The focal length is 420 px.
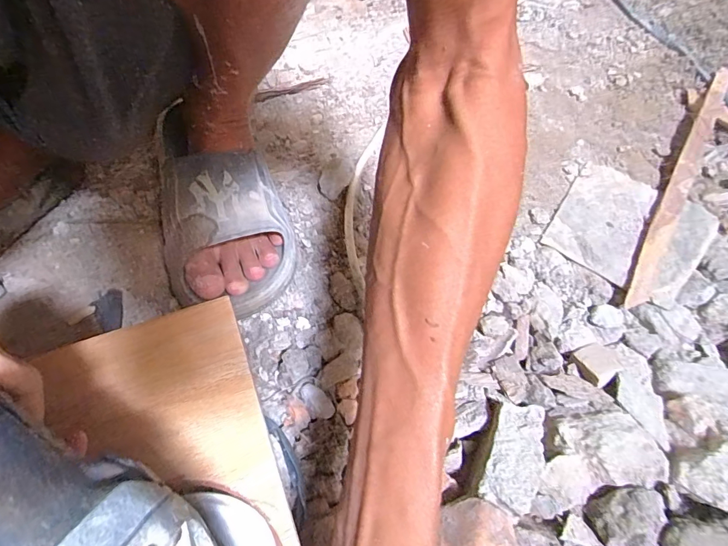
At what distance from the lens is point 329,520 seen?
0.30 meters

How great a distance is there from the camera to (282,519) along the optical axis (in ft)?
0.75

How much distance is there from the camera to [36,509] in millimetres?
139

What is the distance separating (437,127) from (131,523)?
0.22 m

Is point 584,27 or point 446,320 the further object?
point 584,27

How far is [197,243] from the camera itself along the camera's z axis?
0.37 m

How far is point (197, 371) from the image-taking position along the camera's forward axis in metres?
0.27

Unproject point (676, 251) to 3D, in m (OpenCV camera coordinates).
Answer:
(0.331, -0.023, 0.462)

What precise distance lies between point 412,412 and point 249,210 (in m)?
0.27

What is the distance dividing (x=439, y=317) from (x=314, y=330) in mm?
204

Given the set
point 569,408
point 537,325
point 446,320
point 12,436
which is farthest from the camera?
point 537,325

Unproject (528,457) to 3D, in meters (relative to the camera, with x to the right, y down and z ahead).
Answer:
(0.122, 0.138, 0.320)

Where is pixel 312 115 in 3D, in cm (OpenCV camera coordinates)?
(-7.4, -22.1, 58.2)

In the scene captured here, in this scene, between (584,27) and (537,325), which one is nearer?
(537,325)

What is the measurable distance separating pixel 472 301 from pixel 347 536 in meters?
0.13

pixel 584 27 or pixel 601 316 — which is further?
pixel 584 27

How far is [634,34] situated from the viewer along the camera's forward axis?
27.60 inches

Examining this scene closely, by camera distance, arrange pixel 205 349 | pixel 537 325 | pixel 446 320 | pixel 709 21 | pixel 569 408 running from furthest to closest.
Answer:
pixel 709 21, pixel 537 325, pixel 569 408, pixel 205 349, pixel 446 320

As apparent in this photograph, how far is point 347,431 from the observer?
0.33 m

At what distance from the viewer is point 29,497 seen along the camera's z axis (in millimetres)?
140

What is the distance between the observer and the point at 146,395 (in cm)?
25.7

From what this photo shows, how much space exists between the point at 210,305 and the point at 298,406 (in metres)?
0.11

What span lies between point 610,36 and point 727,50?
0.518ft
